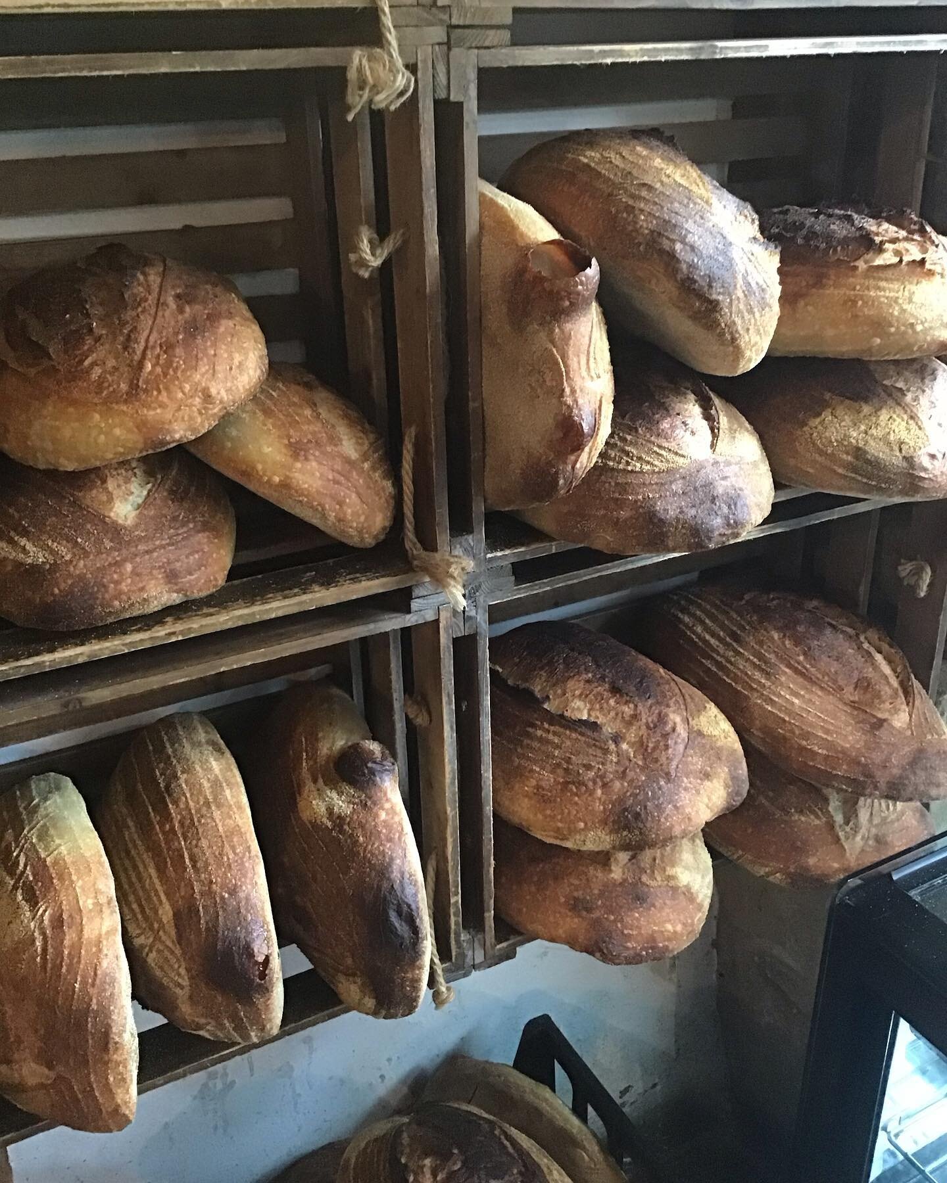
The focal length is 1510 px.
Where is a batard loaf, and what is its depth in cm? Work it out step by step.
Location: (342, 852)
Endpoints: (297, 686), (387, 1017)
Size in the image = √((387 - 297)² + (1017 - 686)²) = 343 px
Physical size ≈ 29.1 cm
Distance from the camera = focal length · physical size / size in the image = 1510 · 29.1 / 343 = 128.1 cm
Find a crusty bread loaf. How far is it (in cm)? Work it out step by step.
Location: (192, 884)
Endpoints: (156, 723), (227, 1042)
Size in the image = √((227 - 156)² + (1042 - 723)²) = 327 px
Physical size ≈ 26.7 cm
Distance from the camera = focal length · physical size / size in the image = 1510 · 26.7 / 327 = 123.3 cm
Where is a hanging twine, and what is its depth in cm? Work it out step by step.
Location: (413, 547)
Endpoints: (406, 431), (456, 610)
Size in the image = √((456 - 406)² + (610 - 431)²) = 186 px
Physical size ≈ 15.1 cm
Distance from the camera = focal length · physical size / size in the image = 1510 · 15.1 / 186 = 122.6 cm
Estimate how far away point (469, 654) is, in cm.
131.9
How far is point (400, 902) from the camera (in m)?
1.249
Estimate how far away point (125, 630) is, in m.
1.145
